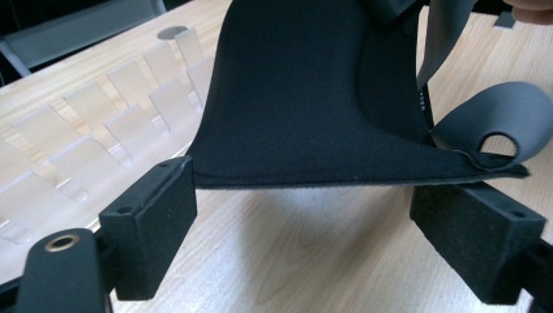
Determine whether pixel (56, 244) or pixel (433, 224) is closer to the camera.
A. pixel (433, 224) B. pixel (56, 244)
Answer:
B
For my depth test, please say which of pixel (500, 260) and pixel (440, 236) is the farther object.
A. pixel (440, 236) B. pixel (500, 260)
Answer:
A
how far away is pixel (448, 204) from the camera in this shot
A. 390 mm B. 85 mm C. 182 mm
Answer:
B
